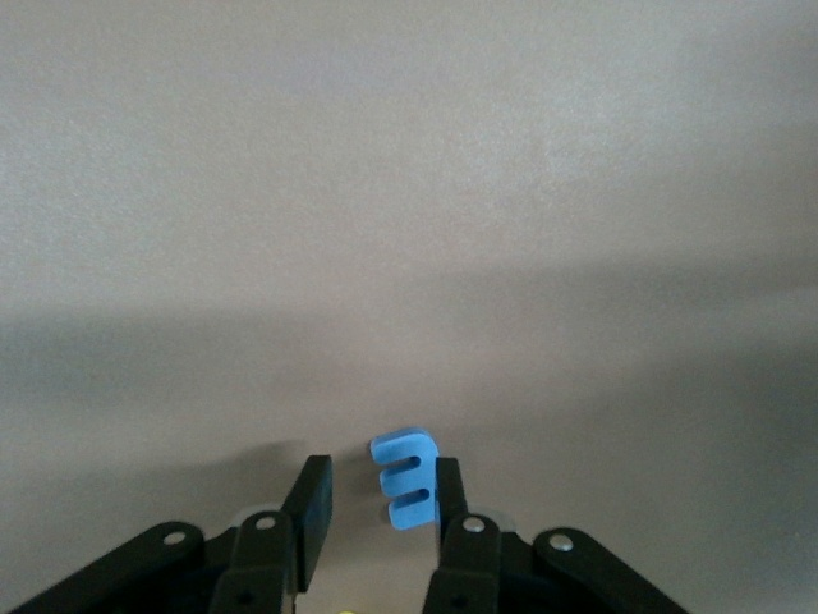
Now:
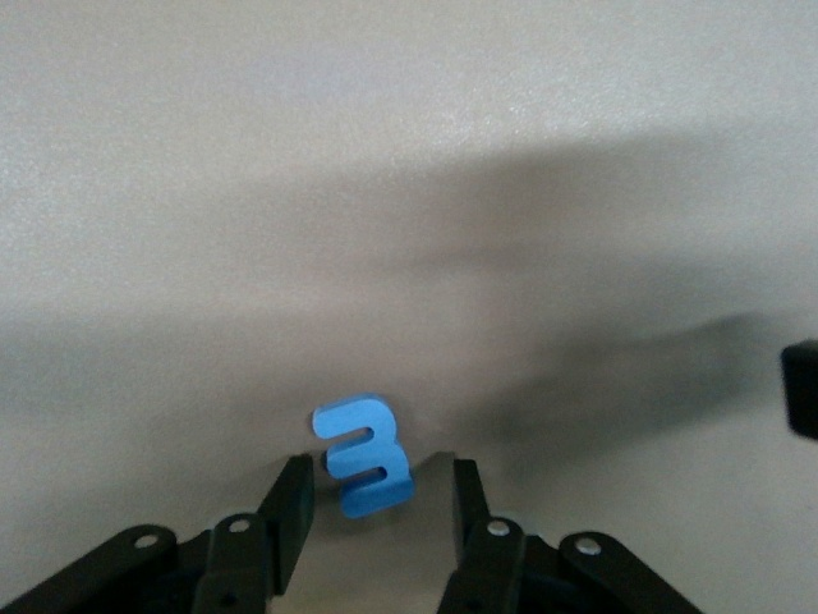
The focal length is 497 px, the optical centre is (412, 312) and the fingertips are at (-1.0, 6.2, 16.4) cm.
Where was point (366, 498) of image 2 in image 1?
[412, 514]
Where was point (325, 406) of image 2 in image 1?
[381, 437]
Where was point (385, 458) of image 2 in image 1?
[428, 482]
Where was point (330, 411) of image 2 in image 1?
[385, 442]
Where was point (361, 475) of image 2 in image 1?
[408, 495]
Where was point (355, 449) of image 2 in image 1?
[404, 474]
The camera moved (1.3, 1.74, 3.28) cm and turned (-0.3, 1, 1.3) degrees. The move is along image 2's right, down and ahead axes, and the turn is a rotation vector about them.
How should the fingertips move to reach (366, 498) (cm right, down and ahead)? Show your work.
In image 1: (412, 514)
Lens distortion: small
With the camera's turn undone = (412, 514) rotated by (0.3, -1, -1.3) degrees = (408, 511)
Disparity in x = 408 - 366 = 42 px
Pixels from centre = 408 - 412 = -4 px
Depth = (focal length · move right - pixels from centre · move ahead) / disparity = (497 · 1.3 - (-4) · 3.28) / 42 = (646.1 - (-13.12)) / 42 = 659.22 / 42 = 15.7 cm
Right of the camera = (x - centre x) · depth / focal length = (366 - 412) · 15.7 / 497 = -1.5 cm
Down from the camera = (y - centre y) · depth / focal length = (498 - 312) · 15.7 / 497 = 5.9 cm
Offset = (right, down, depth) - fingertips = (-1.5, 5.9, 15.7) - (-1.0, 6.2, 16.4) = (-0.5, -0.3, -0.7) cm
Between the fingers? yes
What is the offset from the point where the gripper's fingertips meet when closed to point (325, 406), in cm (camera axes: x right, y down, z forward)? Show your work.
In image 1: (381, 437)
Lens distortion: small
With the camera's turn undone = (381, 437) rotated by (0.3, -1, -1.3) degrees = (375, 435)
Disparity in x = 375 - 325 = 50 px
Pixels from centre = 375 - 412 = -37 px
Depth = (focal length · move right - pixels from centre · move ahead) / disparity = (497 · 1.3 - (-37) · 3.28) / 50 = (646.1 - (-121.36)) / 50 = 767.46 / 50 = 15.3 cm
Right of the camera = (x - centre x) · depth / focal length = (325 - 412) · 15.3 / 497 = -2.7 cm
Down from the camera = (y - centre y) · depth / focal length = (406 - 312) · 15.3 / 497 = 2.9 cm
Offset = (right, down, depth) - fingertips = (-2.7, 2.9, 15.3) - (-1.0, 6.2, 16.4) = (-1.7, -3.3, -1.1) cm
Between the fingers? no
